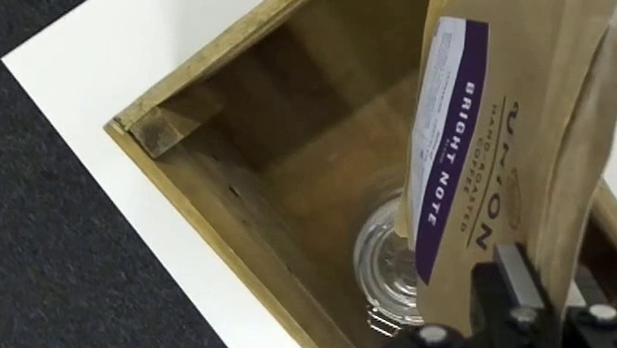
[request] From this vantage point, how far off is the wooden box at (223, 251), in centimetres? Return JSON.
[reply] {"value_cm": 40.6}
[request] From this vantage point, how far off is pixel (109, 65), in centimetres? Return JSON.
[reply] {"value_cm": 52.8}
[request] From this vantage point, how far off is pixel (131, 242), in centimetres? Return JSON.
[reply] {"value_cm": 143.9}
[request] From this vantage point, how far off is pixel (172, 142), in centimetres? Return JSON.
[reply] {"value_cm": 39.2}
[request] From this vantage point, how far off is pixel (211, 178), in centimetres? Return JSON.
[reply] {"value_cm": 44.9}
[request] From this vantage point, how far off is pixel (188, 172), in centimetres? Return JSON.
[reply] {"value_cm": 42.7}
